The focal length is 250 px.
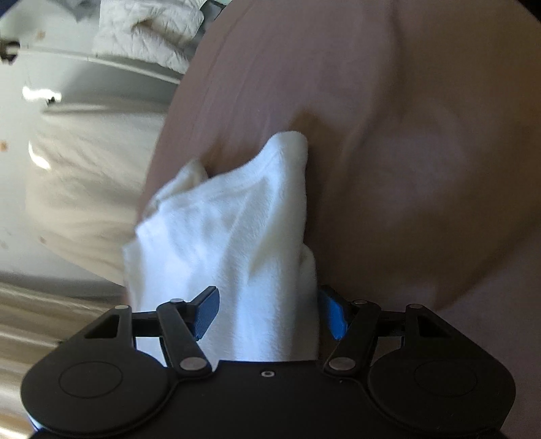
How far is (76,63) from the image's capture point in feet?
2.24

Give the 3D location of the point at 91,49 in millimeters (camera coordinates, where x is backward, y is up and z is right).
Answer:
(-670, 787, -732)

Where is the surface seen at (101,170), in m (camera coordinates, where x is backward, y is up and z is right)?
(-0.827, 0.250, -0.631)

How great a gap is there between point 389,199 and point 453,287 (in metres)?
0.07

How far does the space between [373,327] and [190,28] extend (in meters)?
1.18

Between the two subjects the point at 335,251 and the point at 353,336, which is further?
the point at 335,251

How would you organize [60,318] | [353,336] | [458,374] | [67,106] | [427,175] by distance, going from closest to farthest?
[458,374] → [353,336] → [427,175] → [67,106] → [60,318]

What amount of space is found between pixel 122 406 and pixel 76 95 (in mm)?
1089

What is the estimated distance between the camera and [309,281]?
0.449 feet

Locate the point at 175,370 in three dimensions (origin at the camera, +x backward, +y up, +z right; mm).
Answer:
(-55, -35, -22)

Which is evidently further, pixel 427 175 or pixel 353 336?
pixel 427 175

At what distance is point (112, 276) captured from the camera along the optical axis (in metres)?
1.08

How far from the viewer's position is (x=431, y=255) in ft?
0.38

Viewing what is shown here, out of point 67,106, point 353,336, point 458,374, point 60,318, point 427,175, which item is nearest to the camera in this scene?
point 458,374

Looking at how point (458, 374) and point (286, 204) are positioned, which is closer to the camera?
point (458, 374)

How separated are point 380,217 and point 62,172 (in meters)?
1.09

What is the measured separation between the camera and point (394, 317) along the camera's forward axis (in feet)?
0.28

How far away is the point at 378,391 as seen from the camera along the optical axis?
1.76 inches

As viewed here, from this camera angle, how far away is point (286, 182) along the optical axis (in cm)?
14.9

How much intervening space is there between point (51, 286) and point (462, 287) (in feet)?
5.90

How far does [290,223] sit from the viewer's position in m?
0.14

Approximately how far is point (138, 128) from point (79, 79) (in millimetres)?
437

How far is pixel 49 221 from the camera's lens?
823 millimetres
